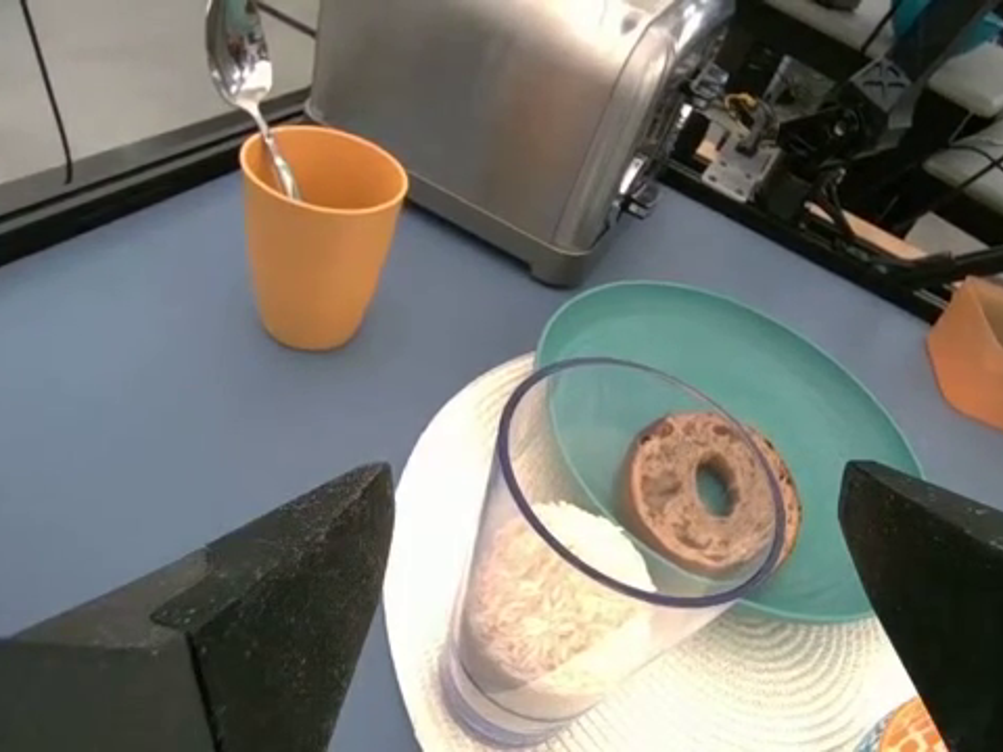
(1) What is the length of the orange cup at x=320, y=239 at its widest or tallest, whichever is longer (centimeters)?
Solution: 12.0
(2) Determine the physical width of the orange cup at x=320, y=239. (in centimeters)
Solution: 7.1
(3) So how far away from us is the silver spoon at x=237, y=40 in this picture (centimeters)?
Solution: 30.4
